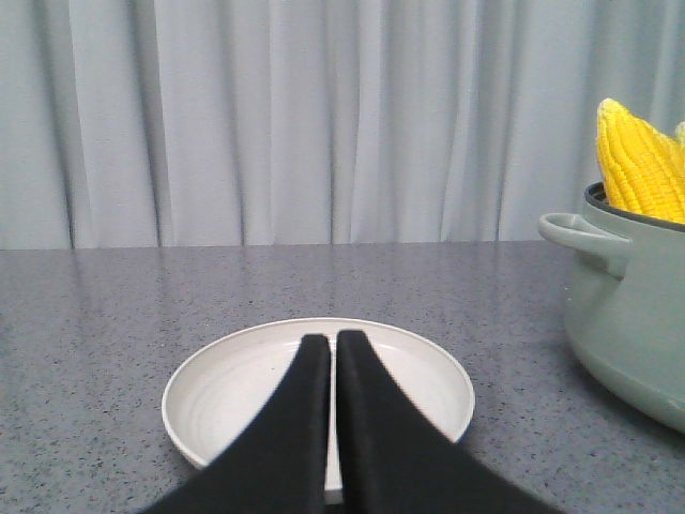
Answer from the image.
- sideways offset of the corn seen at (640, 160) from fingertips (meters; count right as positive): +0.220
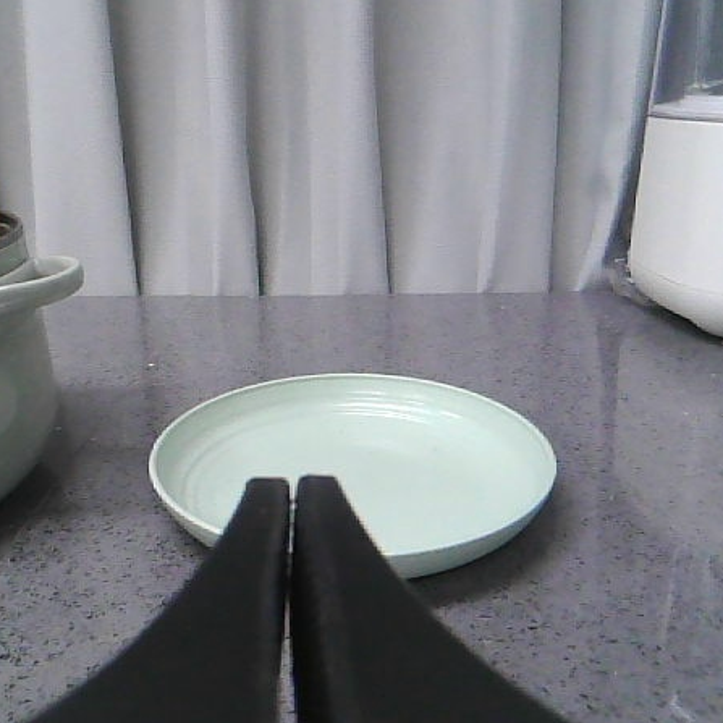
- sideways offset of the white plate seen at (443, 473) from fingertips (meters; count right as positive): +0.079
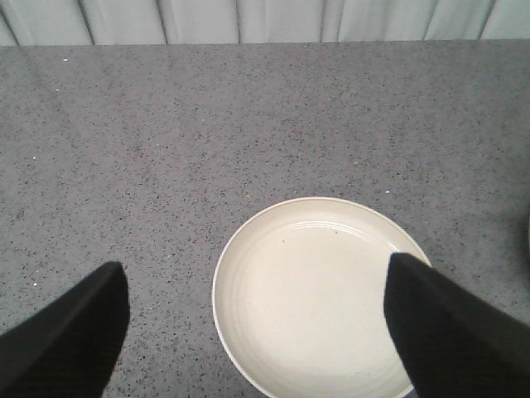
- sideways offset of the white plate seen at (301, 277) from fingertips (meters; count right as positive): +0.046
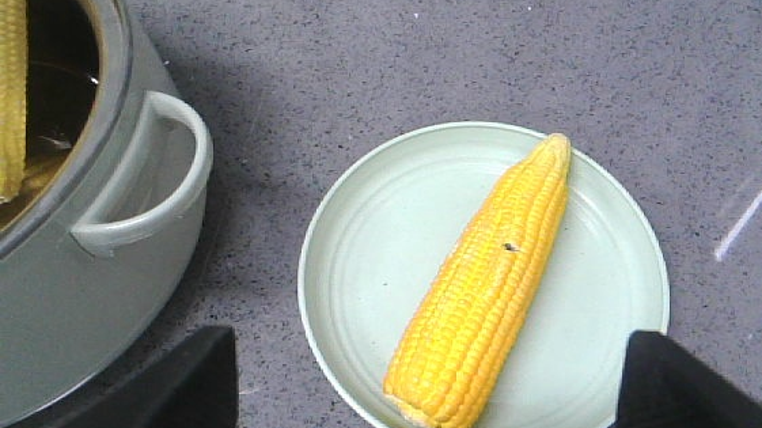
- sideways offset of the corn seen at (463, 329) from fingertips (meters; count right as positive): +0.015
